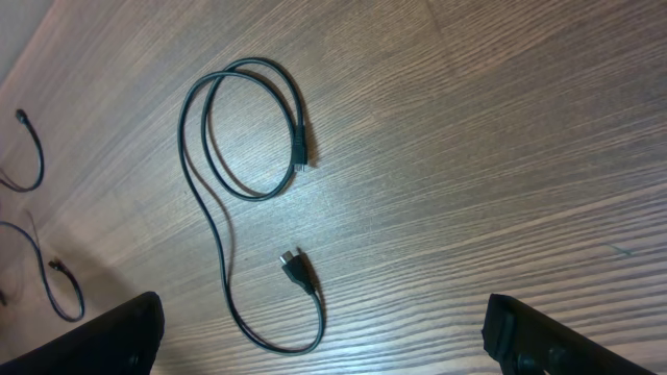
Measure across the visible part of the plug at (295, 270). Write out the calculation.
True span ≈ 4.8 cm
Endpoints: (286, 252), (307, 293)
Span in pixels = √((307 − 286)² + (293 − 252)²) = 46 px
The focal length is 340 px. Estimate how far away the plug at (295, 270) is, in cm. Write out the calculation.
Distance from the camera = focal length × true span / span in pixels = 340 × 4.8 / 46 = 35.5 cm
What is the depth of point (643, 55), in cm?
21.5
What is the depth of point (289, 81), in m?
0.33
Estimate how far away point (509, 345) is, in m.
0.09
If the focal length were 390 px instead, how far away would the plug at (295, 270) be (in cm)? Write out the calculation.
Distance from the camera = focal length × true span / span in pixels = 390 × 4.8 / 46 = 40.7 cm
